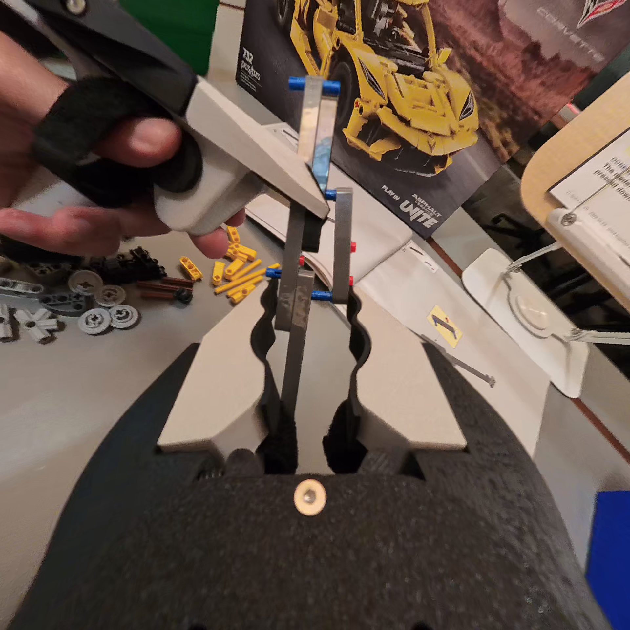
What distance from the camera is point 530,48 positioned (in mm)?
246

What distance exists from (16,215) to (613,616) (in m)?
0.472

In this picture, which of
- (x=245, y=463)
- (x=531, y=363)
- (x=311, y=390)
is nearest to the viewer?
(x=245, y=463)

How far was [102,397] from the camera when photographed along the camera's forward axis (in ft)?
0.555

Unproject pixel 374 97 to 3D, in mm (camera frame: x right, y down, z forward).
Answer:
(74, -270, 329)

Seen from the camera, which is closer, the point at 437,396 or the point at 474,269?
the point at 437,396

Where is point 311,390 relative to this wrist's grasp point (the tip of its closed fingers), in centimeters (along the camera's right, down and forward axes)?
(-0.2, 7.9, 7.3)

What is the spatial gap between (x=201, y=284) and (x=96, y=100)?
150 millimetres

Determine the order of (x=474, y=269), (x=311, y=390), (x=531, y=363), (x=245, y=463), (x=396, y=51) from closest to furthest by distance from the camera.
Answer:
(x=245, y=463), (x=311, y=390), (x=396, y=51), (x=531, y=363), (x=474, y=269)

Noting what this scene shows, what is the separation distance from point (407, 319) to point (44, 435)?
0.308m

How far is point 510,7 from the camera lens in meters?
0.238

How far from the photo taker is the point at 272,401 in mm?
83

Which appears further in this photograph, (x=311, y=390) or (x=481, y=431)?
(x=311, y=390)

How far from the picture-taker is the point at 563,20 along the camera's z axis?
22.8cm

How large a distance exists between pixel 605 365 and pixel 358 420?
59.6 centimetres

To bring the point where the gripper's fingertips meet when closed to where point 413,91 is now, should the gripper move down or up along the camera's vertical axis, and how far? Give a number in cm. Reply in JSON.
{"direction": "up", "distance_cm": 24.3}

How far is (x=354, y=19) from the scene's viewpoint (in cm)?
29.5

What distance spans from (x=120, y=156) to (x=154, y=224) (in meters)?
0.054

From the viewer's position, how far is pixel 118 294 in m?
0.197

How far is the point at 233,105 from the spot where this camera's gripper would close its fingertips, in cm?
8.8

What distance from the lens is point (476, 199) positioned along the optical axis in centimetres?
229.4

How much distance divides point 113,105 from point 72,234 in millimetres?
66

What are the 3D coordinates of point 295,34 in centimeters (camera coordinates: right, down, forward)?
(-2.4, -35.1, 33.1)

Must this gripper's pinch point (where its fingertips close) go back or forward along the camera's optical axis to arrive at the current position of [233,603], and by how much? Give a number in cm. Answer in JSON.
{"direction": "back", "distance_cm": 11.4}

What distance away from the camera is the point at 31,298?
0.179 metres

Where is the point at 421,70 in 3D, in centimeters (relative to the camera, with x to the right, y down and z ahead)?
(11.8, -27.0, 29.2)

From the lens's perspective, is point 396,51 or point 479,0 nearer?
point 479,0
